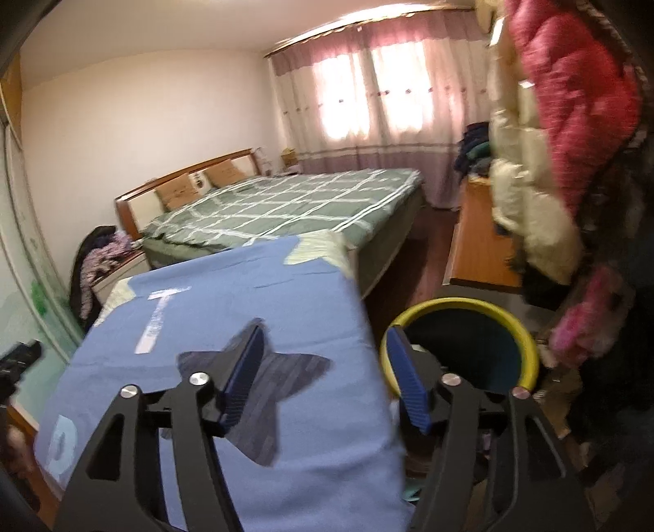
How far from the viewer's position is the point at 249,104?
2.866 m

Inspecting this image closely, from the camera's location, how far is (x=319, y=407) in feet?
0.743

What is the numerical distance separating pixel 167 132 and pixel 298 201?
6.170ft

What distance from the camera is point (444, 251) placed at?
2050mm

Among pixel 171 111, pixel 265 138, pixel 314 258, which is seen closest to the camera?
pixel 314 258

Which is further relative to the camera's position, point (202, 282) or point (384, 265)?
point (384, 265)

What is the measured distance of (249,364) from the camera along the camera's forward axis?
0.095 m

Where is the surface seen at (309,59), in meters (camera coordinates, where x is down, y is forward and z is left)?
(-2.848, 2.569, 0.206)

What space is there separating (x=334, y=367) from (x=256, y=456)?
5.21 inches

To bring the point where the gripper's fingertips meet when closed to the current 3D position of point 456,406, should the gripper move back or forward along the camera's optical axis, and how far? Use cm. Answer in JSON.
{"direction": "back", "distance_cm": 6.9}

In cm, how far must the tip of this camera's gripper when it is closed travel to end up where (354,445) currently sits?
13.7

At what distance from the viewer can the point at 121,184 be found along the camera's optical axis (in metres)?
1.785

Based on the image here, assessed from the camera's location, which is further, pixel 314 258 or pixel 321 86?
pixel 321 86

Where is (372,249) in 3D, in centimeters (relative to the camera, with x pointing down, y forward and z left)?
(-9.1, 122.6, -23.7)

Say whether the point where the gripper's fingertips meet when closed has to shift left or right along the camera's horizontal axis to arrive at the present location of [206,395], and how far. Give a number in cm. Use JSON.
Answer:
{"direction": "left", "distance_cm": 4.0}

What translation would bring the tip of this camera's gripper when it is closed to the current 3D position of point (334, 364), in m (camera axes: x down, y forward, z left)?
(0.074, 0.145, -0.010)

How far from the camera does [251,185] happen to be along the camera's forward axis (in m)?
2.641

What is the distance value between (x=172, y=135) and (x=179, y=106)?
388 millimetres

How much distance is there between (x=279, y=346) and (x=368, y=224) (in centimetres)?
93.5

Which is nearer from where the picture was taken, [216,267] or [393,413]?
[393,413]

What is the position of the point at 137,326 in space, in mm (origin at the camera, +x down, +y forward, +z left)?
(118, 392, 375)

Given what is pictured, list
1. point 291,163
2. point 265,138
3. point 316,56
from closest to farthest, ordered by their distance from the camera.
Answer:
point 316,56 < point 265,138 < point 291,163

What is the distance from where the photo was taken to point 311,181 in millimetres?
2305

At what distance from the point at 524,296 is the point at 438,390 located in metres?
0.506

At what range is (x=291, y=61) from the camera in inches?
105.95

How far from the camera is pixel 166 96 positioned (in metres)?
1.911

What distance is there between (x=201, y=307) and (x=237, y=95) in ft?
11.293
